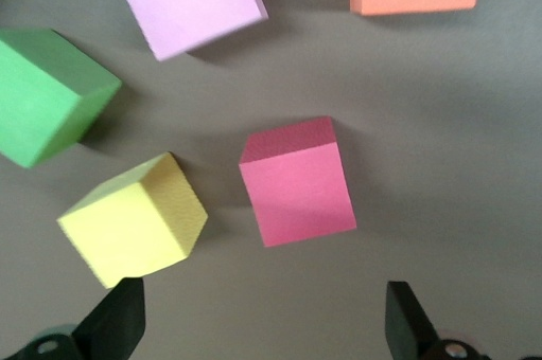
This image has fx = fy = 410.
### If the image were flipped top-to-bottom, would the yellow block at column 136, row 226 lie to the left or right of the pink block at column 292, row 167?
Left

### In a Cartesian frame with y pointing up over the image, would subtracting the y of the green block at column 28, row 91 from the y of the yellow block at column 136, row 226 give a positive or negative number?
Negative

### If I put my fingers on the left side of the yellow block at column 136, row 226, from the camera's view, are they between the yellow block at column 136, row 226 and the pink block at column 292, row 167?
No

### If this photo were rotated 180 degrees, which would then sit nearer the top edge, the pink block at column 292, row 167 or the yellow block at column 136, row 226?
The yellow block

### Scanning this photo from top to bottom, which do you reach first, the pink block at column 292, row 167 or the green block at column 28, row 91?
The green block

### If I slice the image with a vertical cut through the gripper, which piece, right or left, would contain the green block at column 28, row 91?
Left

